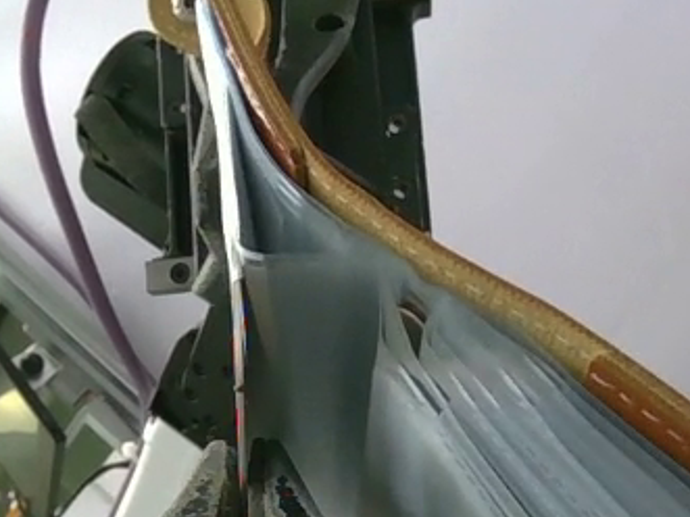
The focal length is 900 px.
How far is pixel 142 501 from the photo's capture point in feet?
1.302

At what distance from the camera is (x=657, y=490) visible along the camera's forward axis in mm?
117

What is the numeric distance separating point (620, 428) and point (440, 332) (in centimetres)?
2.9

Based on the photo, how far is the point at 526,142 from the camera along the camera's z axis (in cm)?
64.2

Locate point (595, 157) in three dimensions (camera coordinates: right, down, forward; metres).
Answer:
(0.167, -0.067, 0.630)

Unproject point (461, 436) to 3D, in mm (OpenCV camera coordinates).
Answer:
(17, 26, 131)

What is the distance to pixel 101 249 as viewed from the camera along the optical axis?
2.580ft

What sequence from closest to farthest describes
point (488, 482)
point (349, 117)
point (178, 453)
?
1. point (488, 482)
2. point (349, 117)
3. point (178, 453)

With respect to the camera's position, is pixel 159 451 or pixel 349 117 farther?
pixel 159 451

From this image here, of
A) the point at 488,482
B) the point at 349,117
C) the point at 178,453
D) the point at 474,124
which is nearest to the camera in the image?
the point at 488,482

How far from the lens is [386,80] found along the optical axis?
10.54 inches

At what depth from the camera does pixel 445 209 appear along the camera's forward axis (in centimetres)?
67.4

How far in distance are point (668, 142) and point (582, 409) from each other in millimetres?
528

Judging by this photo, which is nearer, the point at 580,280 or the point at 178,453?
the point at 178,453

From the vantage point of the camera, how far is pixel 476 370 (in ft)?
0.434

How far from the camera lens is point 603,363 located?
12.1cm

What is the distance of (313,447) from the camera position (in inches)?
5.77

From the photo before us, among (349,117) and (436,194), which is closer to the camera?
(349,117)

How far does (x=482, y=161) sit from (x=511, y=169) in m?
0.021

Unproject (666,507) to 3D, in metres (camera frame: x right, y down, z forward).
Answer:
(0.041, 0.032, 0.116)

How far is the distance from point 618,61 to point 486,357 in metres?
0.521

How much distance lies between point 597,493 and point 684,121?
53.3cm

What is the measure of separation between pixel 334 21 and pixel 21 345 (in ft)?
2.194
